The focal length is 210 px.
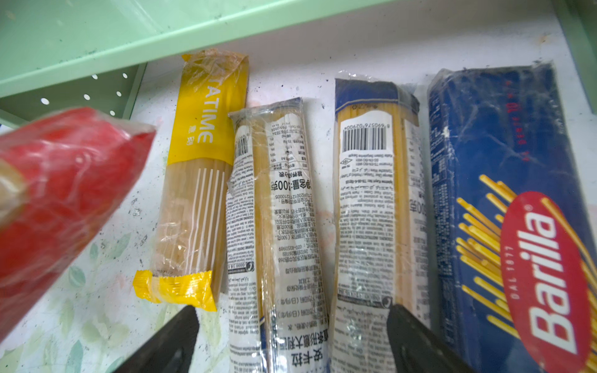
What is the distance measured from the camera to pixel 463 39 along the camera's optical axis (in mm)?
197

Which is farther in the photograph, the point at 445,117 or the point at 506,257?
the point at 445,117

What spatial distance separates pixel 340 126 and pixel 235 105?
130 mm

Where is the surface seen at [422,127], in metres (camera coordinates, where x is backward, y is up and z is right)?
(-0.185, 0.058, 0.115)

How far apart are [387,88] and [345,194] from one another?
87 mm

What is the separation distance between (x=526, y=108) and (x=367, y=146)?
9.5cm

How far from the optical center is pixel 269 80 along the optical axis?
250 millimetres

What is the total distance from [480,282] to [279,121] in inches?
7.07

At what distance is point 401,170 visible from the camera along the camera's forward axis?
147 mm

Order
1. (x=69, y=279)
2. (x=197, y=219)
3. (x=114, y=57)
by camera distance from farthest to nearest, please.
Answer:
(x=69, y=279), (x=197, y=219), (x=114, y=57)

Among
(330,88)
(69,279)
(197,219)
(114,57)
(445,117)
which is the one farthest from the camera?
(69,279)

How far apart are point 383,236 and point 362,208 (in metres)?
0.021

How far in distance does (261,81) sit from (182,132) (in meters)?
0.108

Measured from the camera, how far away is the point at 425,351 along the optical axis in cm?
6.7

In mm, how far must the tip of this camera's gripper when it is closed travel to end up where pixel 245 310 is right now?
71

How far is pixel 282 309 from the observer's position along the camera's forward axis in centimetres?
14.9

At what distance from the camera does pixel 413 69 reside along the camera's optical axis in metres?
0.203

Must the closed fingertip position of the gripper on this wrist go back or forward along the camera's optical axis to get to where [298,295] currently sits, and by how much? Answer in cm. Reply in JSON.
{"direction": "forward", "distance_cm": 5.7}

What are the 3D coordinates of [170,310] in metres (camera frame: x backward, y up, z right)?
(-0.205, -0.104, -0.120)

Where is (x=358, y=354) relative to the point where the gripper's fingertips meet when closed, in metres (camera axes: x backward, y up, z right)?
(-0.031, -0.038, 0.041)

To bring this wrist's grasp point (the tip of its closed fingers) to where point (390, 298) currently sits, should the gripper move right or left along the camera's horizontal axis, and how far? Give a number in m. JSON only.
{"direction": "right", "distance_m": 0.060}

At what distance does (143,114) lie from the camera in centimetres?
29.7

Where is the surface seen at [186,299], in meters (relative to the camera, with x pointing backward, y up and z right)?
(-0.170, -0.078, -0.086)

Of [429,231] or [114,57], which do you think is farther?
[429,231]

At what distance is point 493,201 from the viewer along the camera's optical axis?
122 millimetres

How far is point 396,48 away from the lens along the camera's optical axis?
0.214 m

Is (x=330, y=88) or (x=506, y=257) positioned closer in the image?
(x=506, y=257)
